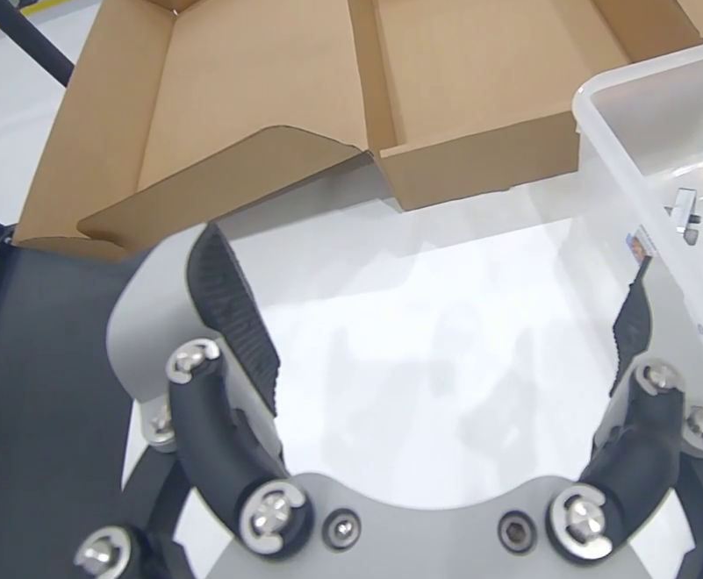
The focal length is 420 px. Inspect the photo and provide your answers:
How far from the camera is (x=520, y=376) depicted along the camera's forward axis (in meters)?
0.235

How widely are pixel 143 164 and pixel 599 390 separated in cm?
36.4

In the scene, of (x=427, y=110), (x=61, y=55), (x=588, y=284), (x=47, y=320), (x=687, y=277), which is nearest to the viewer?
(x=687, y=277)

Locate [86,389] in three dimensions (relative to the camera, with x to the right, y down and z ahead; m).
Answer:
(-0.280, 0.104, 0.483)

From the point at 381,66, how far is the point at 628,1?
203mm

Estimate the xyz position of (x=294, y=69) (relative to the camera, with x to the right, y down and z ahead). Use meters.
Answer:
(-0.044, -0.163, 0.302)

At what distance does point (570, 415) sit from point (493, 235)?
4.55 inches

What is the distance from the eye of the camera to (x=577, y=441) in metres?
0.216

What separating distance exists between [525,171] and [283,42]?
8.54 inches

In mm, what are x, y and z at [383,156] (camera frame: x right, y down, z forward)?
(18, -78, 243)

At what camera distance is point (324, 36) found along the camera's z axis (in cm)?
30.2

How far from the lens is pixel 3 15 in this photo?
1.173ft

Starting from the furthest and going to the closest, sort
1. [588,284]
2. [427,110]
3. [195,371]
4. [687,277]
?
[427,110] > [588,284] > [687,277] > [195,371]

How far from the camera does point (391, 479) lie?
0.780ft

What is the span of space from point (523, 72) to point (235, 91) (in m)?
0.233

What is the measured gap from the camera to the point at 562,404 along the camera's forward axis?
0.735 ft

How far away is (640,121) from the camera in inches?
8.59

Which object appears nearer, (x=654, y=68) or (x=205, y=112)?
(x=654, y=68)

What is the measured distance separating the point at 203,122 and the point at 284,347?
0.192m

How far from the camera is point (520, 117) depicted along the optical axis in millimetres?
223

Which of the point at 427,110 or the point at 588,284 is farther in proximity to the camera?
the point at 427,110

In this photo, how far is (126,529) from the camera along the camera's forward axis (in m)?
0.078

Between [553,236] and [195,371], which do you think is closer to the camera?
[195,371]
